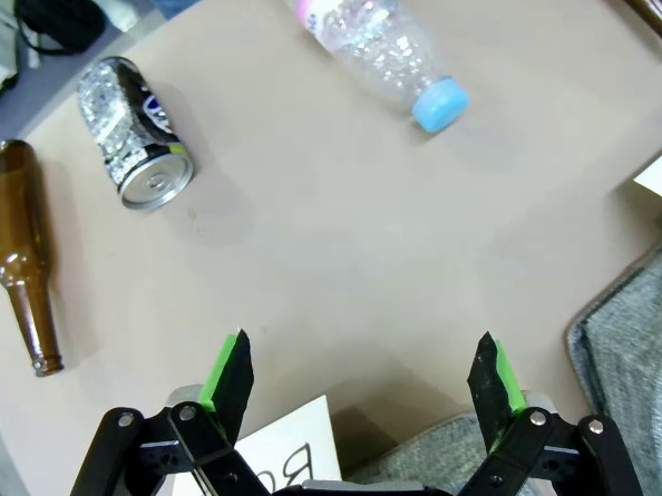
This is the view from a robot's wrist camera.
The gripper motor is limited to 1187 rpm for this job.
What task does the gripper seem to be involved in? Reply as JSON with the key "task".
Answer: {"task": "picking up or sorting empty drink containers on a table"}
Distance between the surface at (64,61) and the surface at (52,493) please
Answer: approx. 1836 millimetres
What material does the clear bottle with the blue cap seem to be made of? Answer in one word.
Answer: Plastic
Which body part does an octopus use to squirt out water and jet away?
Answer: Its siphon
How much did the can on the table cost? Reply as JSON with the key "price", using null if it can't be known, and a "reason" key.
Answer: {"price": null, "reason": "The photo does not show what the can cost."}
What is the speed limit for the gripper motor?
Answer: The gripper motor is limited to 1187 rpm.
Depth order question: does the black can seen at (133,132) come after the surface at (223,157) going away from the camera?
Answer: nope
The black can seen at (133,132) from the surface at (497,68), distance?
Answer: approx. 239 millimetres
